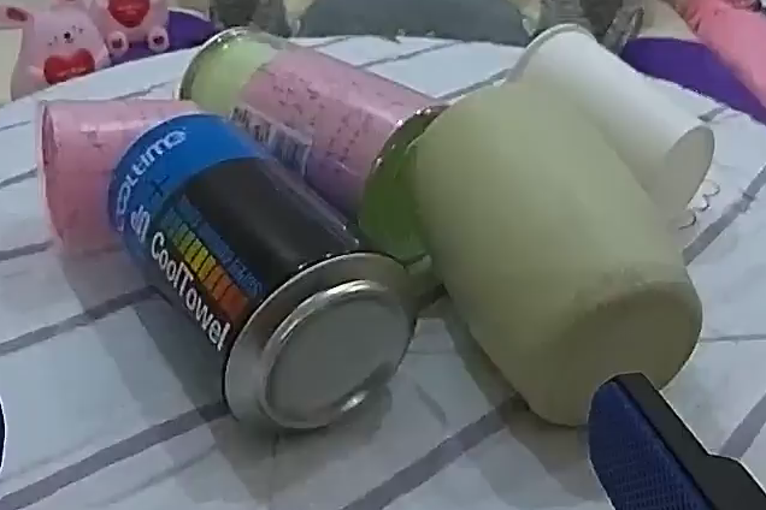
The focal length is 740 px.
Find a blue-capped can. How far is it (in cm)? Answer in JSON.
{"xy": [304, 315], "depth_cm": 18.8}
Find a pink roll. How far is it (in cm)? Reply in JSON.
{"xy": [82, 136], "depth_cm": 27.1}
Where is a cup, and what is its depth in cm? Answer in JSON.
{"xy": [558, 261], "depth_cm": 19.5}
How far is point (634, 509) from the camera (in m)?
0.089
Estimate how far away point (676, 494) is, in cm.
7.8
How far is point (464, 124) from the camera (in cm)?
24.8
